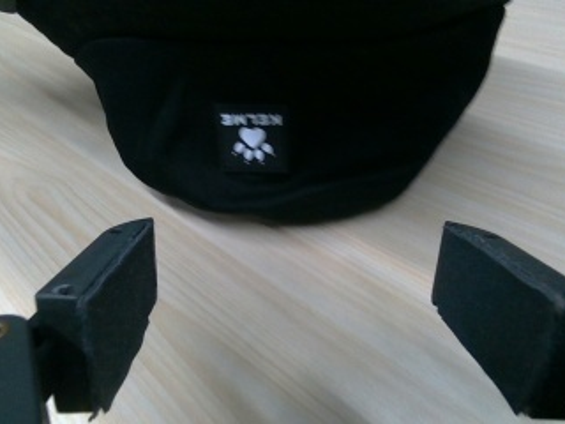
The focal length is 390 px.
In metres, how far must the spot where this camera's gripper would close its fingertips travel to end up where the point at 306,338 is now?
0.055

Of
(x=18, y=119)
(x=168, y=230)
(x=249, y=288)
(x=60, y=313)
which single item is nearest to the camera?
(x=60, y=313)

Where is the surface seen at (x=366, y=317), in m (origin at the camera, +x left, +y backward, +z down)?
(-0.033, -0.154, 0.042)

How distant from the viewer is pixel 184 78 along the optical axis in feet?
0.494

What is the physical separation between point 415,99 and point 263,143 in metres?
0.066

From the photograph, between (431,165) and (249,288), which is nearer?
(249,288)

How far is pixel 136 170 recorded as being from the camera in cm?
18.5

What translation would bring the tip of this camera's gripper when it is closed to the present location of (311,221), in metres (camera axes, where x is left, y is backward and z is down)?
(-0.013, -0.076, -0.002)

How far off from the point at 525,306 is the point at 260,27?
11.5 centimetres

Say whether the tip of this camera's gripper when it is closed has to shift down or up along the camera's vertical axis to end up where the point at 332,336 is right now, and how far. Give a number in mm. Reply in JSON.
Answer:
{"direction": "down", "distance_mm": 41}

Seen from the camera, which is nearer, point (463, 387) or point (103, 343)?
point (103, 343)

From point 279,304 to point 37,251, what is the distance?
119 mm

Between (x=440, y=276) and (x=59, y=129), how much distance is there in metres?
0.250

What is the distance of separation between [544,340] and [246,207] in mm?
129

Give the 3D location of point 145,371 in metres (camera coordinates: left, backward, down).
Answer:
(0.051, -0.138, 0.059)

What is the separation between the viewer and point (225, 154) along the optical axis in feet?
0.547

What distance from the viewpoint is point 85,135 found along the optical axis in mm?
242

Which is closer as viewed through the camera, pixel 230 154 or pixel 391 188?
pixel 230 154

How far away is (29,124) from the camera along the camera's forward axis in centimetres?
25.2

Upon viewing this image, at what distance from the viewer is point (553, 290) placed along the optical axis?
0.069 metres

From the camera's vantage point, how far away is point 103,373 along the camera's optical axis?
0.064 meters

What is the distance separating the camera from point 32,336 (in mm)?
58

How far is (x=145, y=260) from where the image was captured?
83 millimetres

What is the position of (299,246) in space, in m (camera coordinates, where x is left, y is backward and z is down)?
(-0.007, -0.178, 0.016)

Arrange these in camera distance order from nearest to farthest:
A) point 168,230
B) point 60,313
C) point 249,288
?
point 60,313 < point 249,288 < point 168,230

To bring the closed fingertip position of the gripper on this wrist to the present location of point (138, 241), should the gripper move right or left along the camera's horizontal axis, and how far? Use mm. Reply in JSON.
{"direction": "left", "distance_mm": 32}

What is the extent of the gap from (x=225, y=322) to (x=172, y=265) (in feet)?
0.125
